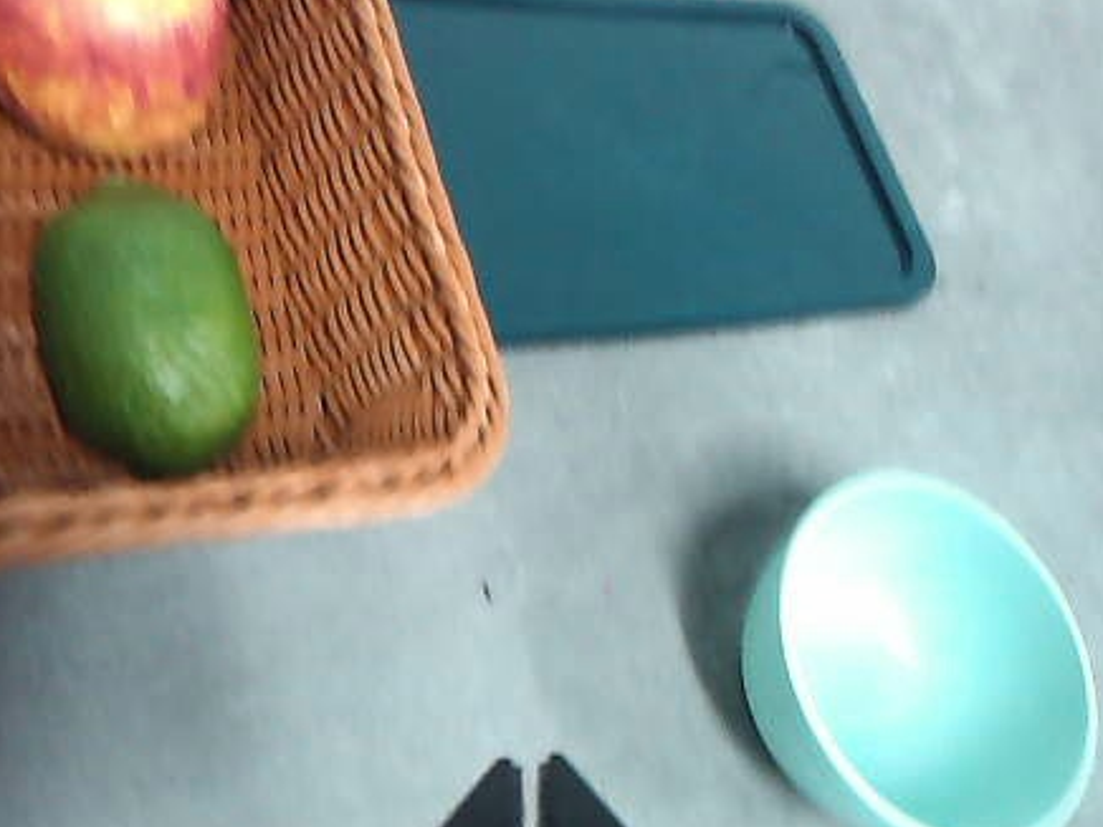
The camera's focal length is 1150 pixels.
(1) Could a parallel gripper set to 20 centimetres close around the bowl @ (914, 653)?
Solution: yes
